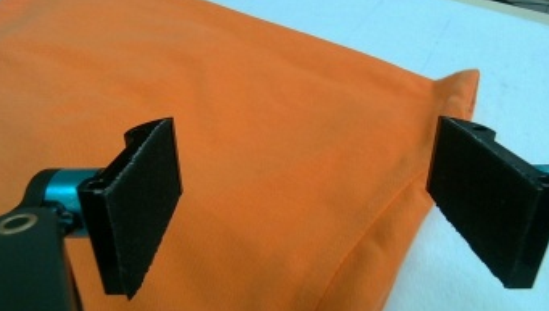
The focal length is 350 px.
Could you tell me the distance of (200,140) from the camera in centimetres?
21.6

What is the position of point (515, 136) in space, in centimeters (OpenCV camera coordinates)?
(16.3, -1.3, 23.4)

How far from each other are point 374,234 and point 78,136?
0.603 ft

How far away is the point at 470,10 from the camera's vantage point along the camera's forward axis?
36.6 centimetres

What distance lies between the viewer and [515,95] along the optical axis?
0.265 metres

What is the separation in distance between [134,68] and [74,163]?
0.093m

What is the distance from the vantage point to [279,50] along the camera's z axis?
11.15 inches

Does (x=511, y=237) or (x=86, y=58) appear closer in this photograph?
(x=511, y=237)

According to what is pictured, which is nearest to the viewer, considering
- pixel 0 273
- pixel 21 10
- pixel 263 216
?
pixel 0 273

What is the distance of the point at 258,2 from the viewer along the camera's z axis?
1.189 feet

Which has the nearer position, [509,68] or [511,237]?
[511,237]

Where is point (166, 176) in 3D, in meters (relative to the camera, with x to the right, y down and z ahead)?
(-0.032, 0.006, 0.103)

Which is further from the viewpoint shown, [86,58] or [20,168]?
[86,58]

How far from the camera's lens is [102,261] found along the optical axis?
7.6cm

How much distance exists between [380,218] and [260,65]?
154mm

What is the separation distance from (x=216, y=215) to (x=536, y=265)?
0.445 ft

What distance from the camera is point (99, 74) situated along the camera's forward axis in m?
0.257

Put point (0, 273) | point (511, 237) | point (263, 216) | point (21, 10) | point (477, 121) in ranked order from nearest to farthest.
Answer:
point (0, 273)
point (511, 237)
point (263, 216)
point (477, 121)
point (21, 10)

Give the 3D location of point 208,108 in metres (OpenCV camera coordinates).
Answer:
(-0.044, -0.031, 0.235)

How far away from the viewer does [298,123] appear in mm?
226

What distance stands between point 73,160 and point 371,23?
0.283 meters

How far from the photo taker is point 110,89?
24.6 cm

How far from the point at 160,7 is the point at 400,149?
25.8 centimetres
